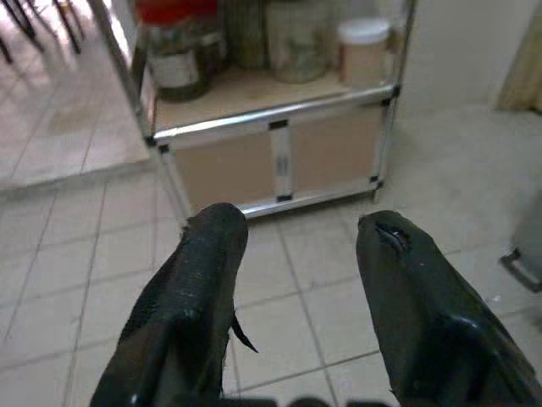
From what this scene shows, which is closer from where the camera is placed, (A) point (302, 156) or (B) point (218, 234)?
(B) point (218, 234)

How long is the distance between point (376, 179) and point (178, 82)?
60.0cm

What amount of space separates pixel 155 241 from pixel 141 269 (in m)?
0.10

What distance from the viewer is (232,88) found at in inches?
34.84

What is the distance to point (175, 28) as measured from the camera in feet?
2.57

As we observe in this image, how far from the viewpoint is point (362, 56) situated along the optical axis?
0.79 m

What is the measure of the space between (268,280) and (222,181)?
289 millimetres

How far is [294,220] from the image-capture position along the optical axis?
1048mm

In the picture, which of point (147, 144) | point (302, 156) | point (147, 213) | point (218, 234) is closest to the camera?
point (218, 234)

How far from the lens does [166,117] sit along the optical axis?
821mm

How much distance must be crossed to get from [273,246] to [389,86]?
0.52 meters

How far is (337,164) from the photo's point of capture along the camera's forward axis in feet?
3.08

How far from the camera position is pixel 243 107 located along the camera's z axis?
0.82m

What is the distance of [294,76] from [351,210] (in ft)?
1.40

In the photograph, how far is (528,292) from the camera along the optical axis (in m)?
0.82

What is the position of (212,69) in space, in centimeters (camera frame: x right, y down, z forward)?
(-16.6, -36.4, 92.9)

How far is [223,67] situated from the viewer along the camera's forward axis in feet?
3.14

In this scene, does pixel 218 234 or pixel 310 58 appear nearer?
pixel 218 234

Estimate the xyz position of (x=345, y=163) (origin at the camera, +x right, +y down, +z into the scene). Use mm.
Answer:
(198, -113, 941)

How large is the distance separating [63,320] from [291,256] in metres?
0.62

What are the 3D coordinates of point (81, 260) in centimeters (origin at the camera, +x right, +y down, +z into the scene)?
(-56.3, 16.5, 100.8)

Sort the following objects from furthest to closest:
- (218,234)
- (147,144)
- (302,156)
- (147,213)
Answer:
(147,213) → (302,156) → (147,144) → (218,234)

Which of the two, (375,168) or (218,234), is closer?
(218,234)
